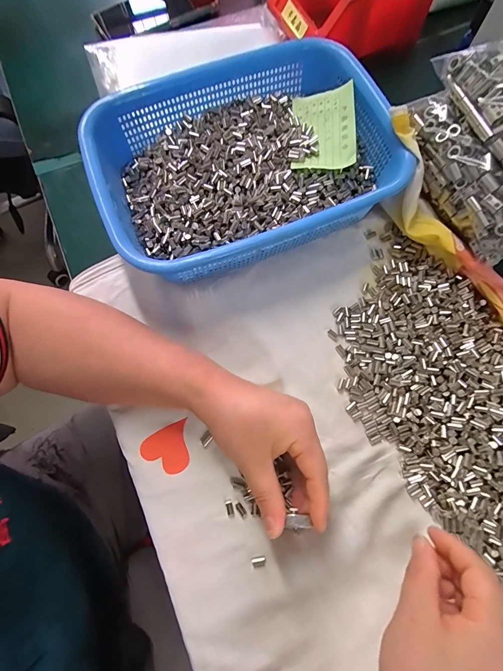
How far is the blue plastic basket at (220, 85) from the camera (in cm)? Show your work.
Opposite edges: (96, 206), (389, 104)
Physical span ≈ 31.9 cm
Span in pixels = √((389 - 96)² + (206 - 104)²) = 310 px
Focal length ≈ 310 px
Distance from the camera = focal length · physical span / span in pixels = 310 · 31.9 / 310 = 31.9 cm
